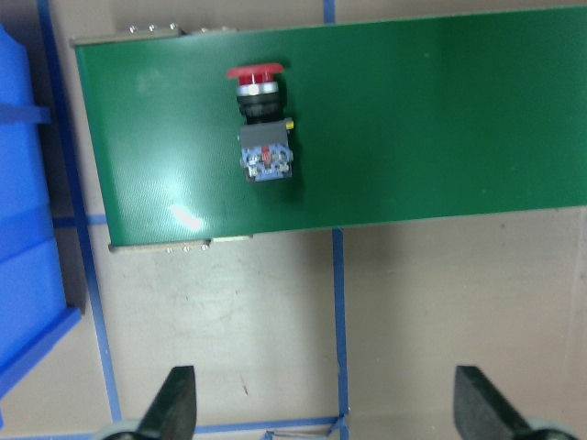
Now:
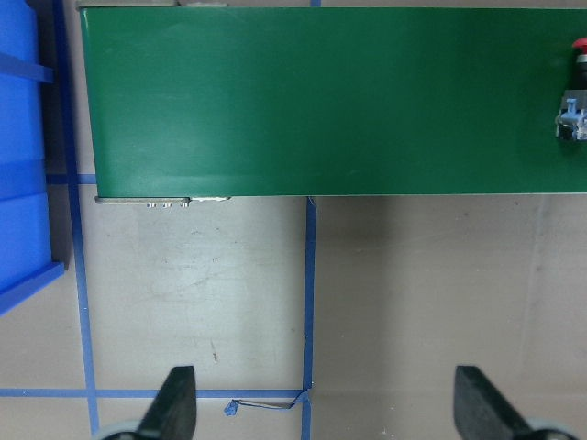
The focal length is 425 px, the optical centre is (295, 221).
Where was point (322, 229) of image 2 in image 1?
[349, 252]
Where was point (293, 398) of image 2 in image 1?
[330, 425]
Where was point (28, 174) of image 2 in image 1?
[34, 223]
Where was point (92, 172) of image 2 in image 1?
[101, 212]
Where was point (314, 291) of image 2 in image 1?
[344, 316]
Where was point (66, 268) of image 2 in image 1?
[83, 312]
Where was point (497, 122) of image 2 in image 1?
[540, 132]
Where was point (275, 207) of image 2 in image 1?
[298, 234]
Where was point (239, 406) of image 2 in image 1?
[274, 437]
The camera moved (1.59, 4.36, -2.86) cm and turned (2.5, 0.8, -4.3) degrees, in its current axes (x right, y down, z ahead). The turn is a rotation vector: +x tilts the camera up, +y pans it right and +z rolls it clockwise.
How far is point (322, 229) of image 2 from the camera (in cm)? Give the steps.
Same point in image 1: (349, 252)
Lens distortion: small
Without the rotation = (349, 252) rotated by (-2.5, -0.8, 4.3) degrees = (340, 274)
Disparity in y = 274 − 229 = 45 px
Pixels from centre = 274 − 221 = 53 px
Depth = (focal length × move down − pixels from centre × move ahead) / disparity = (425 × 4.36 − 53 × (-2.86)) / 45 = (1853 − (-151.58)) / 45 = 2004.58 / 45 = 44.5 cm
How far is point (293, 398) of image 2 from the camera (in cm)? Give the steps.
Same point in image 1: (330, 425)
Lens distortion: small
Without the rotation = (330, 425) rotated by (-2.5, -0.8, 4.3) degrees = (308, 450)
Disparity in y = 450 − 398 = 52 px
Pixels from centre = 450 − 221 = 229 px
Depth = (focal length × move down − pixels from centre × move ahead) / disparity = (425 × 4.36 − 229 × (-2.86)) / 52 = (1853 − (-654.94)) / 52 = 2507.94 / 52 = 48.2 cm
